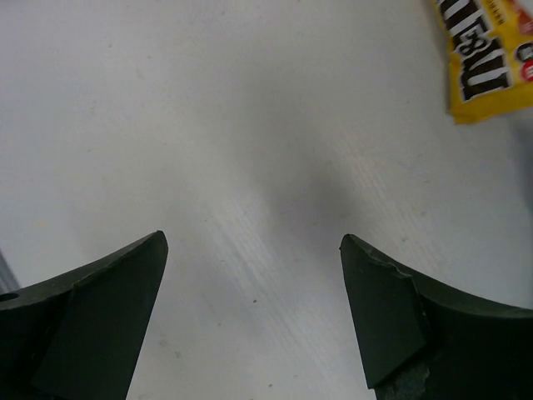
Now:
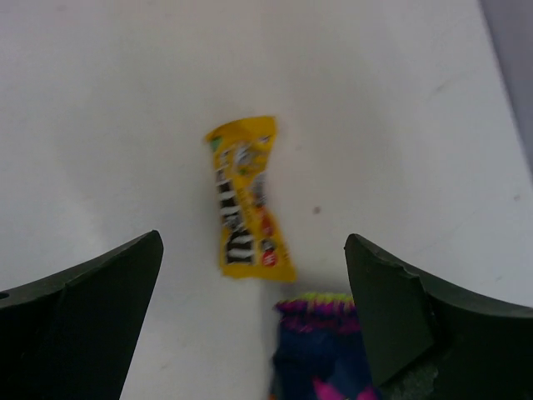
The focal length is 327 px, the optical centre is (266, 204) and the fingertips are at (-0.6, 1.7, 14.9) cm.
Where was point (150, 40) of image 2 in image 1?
out of view
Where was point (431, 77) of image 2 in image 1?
out of view
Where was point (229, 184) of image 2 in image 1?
out of view
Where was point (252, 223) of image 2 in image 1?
[504, 25]
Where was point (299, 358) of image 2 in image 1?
out of view
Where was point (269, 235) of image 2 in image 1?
[530, 35]
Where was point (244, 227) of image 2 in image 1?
[490, 36]
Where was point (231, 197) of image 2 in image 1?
[466, 4]
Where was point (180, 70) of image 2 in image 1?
out of view
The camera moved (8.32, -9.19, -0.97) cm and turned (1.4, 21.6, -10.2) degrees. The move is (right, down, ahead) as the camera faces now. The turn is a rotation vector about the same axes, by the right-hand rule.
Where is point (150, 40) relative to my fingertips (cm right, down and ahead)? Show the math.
Same point in image 1: out of view, so can't triangulate
Depth ≈ 25.3 cm
Right of the camera ≈ -9.1 cm
Down from the camera ≈ -12.9 cm
Offset = (right, down, depth) − fingertips = (-9.1, -12.9, 25.3) − (-0.6, 1.7, 14.9) = (-8.5, -14.6, 10.4) cm
Would the fingertips close on that exact spot? no
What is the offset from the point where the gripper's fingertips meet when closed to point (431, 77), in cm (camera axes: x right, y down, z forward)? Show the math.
Same point in image 1: out of view, so can't triangulate
Depth ≈ 29.7 cm
Right of the camera ≈ 15.2 cm
Down from the camera ≈ -11.8 cm
Offset = (right, down, depth) − fingertips = (15.2, -11.8, 29.7) − (-0.6, 1.7, 14.9) = (15.8, -13.5, 14.8) cm
Would the fingertips close on that exact spot? no
